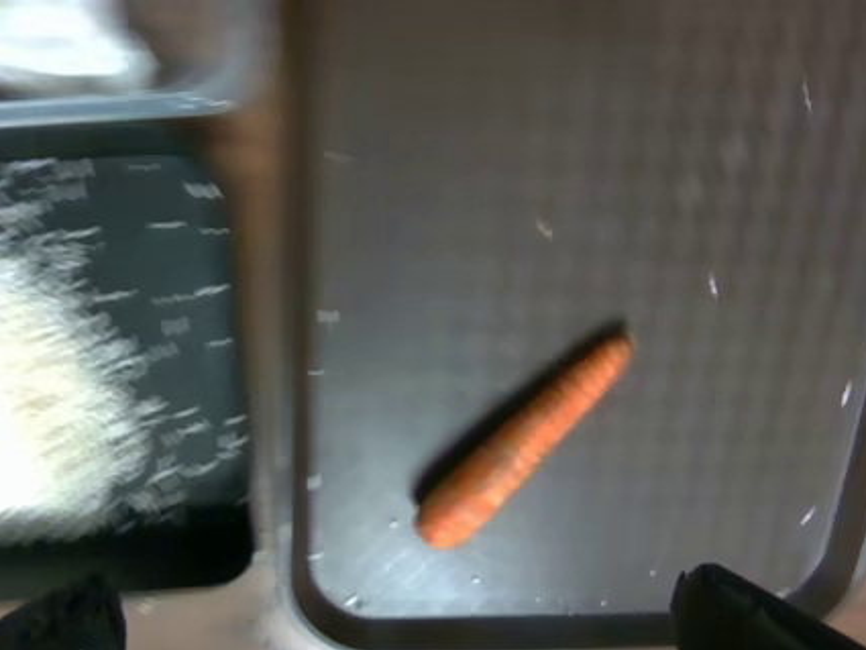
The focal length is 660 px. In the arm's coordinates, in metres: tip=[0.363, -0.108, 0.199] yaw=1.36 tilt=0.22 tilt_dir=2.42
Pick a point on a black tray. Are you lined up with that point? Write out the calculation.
Black tray: at (681, 170)
Spot straight below the gripper: (340, 323)
Offset right in the picture ≈ 0.149 m
Offset up in the picture ≈ 0.067 m
Picture right, in the arm's axes = (cos(yaw), sin(yaw)) = (cos(1.36), sin(1.36)) = (0.209, 0.978)
Picture up, in the arm's axes = (-sin(yaw), cos(yaw)) = (-0.978, 0.209)
Move = offset right * picture right + offset up * picture up = 0.149 * (0.209, 0.978) + 0.067 * (-0.978, 0.209) = (-0.034, 0.160) m
Target = tip + move = (0.363, -0.108) + (-0.034, 0.160) = (0.329, 0.052) m
Distance to move = sqrt((-0.034)^2 + 0.160^2) = 0.164 m
Lined up (within 0.02 m)? 0.164 >= 0.02, so no
